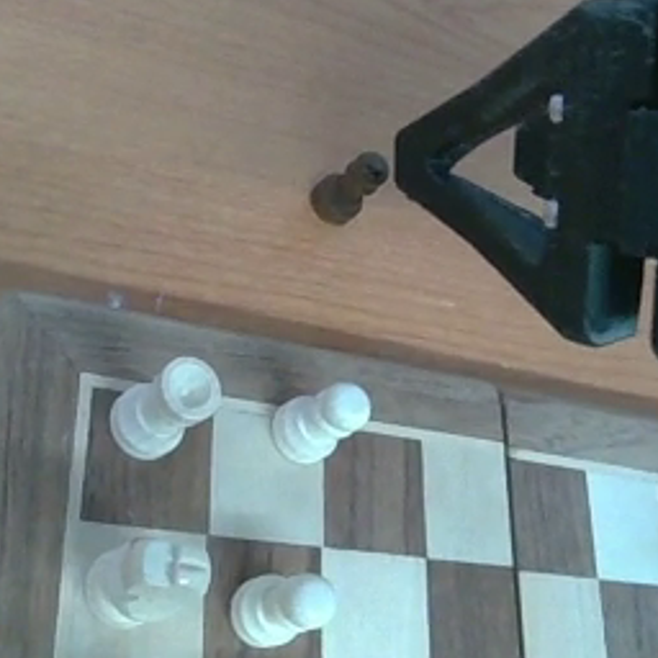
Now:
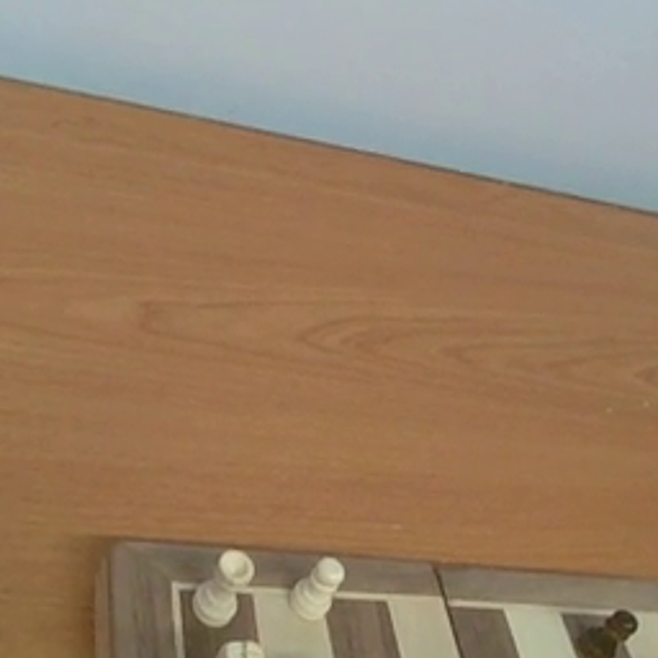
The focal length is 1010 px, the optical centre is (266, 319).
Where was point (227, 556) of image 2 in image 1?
[180, 365]
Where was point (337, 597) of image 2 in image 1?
[348, 435]
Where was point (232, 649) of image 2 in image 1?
[154, 553]
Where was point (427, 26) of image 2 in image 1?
out of view
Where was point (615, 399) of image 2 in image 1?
out of view
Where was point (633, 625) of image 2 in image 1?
out of view
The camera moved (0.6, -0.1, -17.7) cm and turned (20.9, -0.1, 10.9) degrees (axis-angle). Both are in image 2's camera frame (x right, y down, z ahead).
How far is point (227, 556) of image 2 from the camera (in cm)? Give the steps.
Same point in image 1: (180, 365)
Lens distortion: small
Corrected for the turn = (180, 365) rotated by (-20.9, 0.1, -10.9) degrees = (223, 773)
Disparity in y = 773 - 556 = 217 px
Pixels from centre = 773 - 319 = 454 px
Depth = (focal length * move down - pixels from centre * move ahead) / disparity = (1010 * (-0.1) - 454 * (-17.7)) / 217 = (-101 - (-8035.8)) / 217 = 7934.8 / 217 = 36.6 cm
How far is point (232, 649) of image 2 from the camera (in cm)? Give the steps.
Same point in image 1: (154, 553)
Lens distortion: small
Corrected for the turn = (154, 553) rotated by (-20.9, 0.1, -10.9) degrees = (230, 1018)
Disparity in y = 1018 - 649 = 369 px
Pixels from centre = 1018 - 319 = 699 px
Depth = (focal length * move down - pixels from centre * move ahead) / disparity = (1010 * (-0.1) - 699 * (-17.7)) / 369 = (-101 - (-12372.3)) / 369 = 12271.3 / 369 = 33.3 cm
